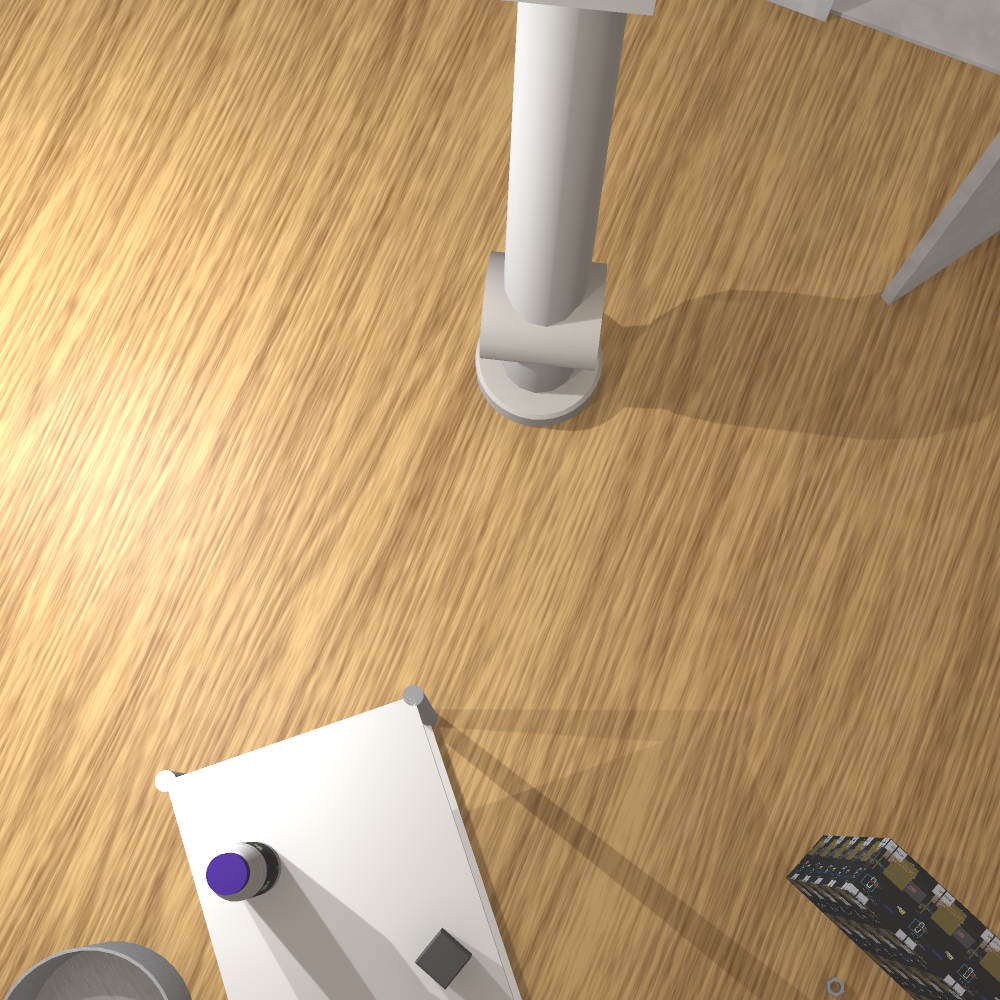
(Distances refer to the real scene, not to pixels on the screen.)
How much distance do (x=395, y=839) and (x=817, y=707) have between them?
505mm

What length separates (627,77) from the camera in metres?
1.596

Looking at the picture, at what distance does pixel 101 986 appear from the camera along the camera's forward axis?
137.4cm

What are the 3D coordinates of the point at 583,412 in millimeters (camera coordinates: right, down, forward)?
(90, -94, 1508)

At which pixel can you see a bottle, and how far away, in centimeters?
(243, 870), 102.8 centimeters

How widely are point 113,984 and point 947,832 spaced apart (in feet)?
2.756

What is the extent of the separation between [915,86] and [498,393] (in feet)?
1.981

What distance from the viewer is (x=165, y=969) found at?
4.418 feet

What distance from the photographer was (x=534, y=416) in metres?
1.473

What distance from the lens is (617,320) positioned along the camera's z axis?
1.532 m

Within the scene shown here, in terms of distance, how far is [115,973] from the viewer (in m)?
1.377

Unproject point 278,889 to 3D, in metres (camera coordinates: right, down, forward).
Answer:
(-0.180, 0.317, 1.144)

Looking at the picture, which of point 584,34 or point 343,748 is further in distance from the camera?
point 343,748

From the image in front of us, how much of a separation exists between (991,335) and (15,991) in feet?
3.904

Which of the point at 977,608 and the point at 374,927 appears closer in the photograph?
the point at 374,927

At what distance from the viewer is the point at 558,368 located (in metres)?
1.411

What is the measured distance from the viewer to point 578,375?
1.481m

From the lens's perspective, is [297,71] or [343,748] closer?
[343,748]
